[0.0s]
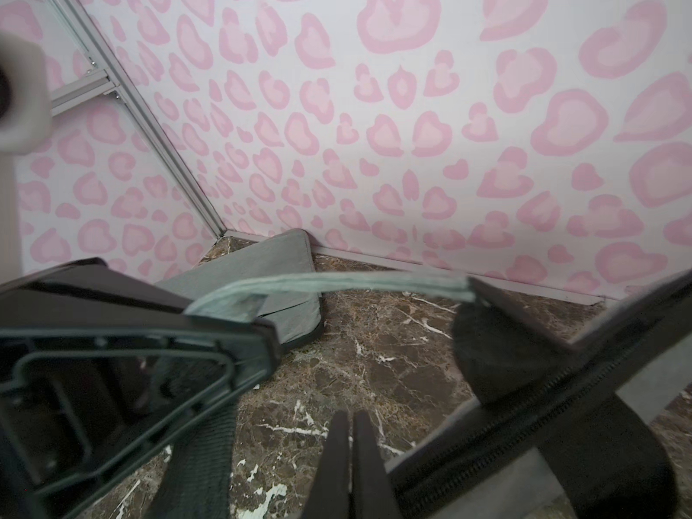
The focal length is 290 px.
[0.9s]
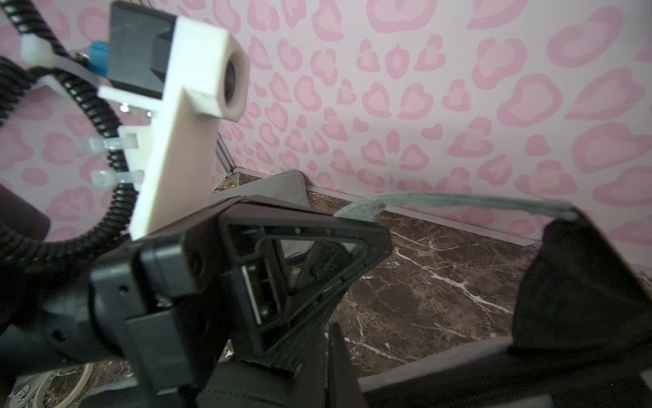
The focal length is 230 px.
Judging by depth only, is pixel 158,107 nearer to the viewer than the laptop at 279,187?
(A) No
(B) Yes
B
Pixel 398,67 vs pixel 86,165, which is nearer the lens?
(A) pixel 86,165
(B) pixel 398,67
B
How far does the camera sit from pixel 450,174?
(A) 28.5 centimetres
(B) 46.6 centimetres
B
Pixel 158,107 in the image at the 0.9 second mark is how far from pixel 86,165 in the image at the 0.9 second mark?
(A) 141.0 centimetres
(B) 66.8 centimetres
B
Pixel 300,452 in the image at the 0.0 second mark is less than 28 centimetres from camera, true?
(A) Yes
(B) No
B
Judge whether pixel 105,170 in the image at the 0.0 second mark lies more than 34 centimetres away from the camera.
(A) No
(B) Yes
B
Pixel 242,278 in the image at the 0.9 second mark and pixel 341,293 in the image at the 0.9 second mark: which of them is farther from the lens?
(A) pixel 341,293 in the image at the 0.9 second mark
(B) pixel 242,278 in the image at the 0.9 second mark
A
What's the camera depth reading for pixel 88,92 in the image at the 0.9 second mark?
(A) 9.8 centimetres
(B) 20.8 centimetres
A
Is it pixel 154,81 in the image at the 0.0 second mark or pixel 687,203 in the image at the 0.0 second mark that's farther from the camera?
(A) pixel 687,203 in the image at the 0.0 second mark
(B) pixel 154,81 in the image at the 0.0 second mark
B
